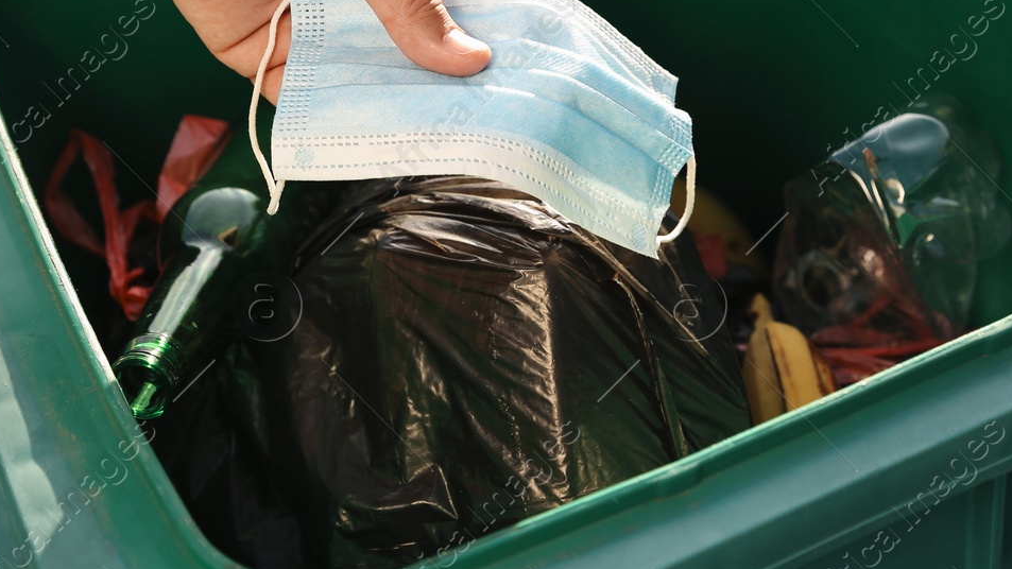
How far is it from the blue medical mask at (x=487, y=117) over to the mask ear loop at (x=254, y=105)? Reply in plain English. I'd say 9.3 centimeters.
What is the depth value of the blue medical mask? Reply in plain English. Roughly 79.7 centimeters.
